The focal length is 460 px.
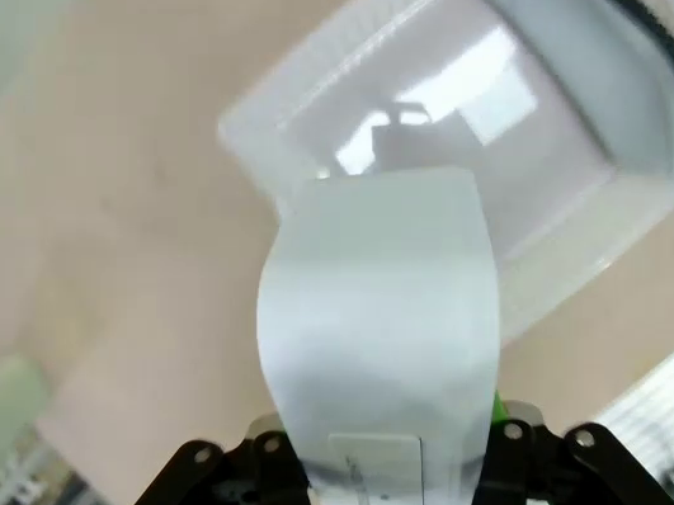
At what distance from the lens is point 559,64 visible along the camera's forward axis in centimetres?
26.4

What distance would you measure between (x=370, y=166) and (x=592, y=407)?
11.68 inches

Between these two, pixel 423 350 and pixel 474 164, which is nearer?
pixel 423 350

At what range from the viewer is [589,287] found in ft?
1.093

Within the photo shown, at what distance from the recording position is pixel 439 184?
10.3 cm

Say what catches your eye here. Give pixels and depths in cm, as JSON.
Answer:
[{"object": "basket", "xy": [334, 109], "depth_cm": 31.8}, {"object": "box", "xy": [381, 315], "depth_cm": 7.9}]

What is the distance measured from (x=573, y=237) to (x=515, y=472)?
243 mm

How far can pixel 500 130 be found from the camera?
0.308 metres

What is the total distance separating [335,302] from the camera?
0.266ft

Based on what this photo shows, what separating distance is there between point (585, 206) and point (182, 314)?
33.9 centimetres

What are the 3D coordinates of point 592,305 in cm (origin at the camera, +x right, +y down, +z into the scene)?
(20.9, 4.4, 33.7)

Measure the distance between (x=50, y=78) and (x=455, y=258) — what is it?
0.407 metres

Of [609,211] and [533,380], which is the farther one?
[533,380]

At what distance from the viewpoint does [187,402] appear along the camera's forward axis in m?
0.408

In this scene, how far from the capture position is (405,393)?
0.085 m

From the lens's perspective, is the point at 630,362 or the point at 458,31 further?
the point at 630,362

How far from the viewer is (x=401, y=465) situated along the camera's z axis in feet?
0.320

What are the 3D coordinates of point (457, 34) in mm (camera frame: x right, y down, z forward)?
(84, -155, 294)
